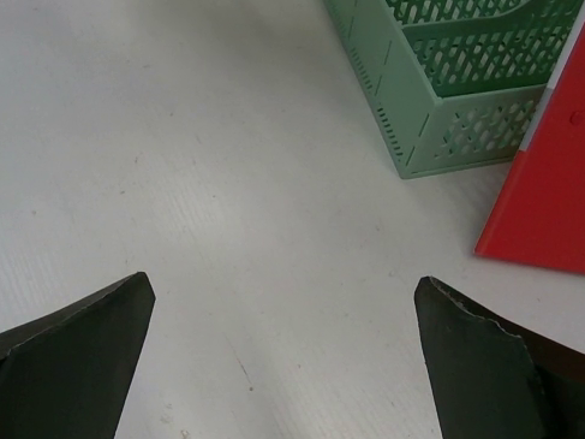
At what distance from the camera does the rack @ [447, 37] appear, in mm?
392 millimeters
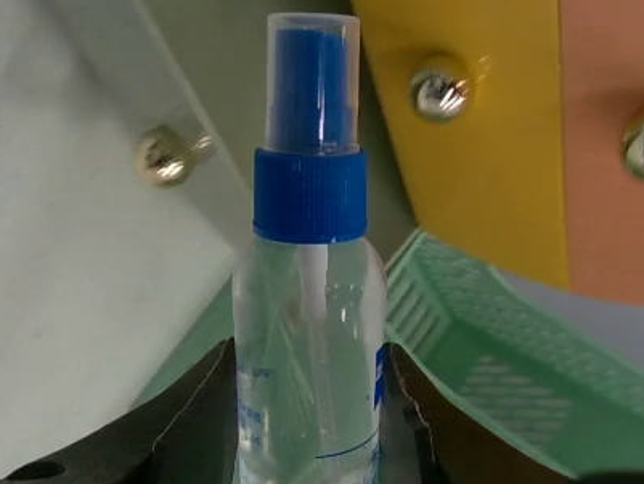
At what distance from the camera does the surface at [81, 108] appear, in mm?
271 millimeters
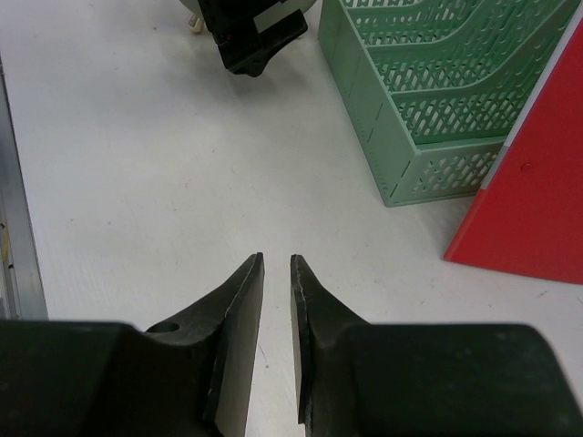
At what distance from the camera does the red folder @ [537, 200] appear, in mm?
307 millimeters
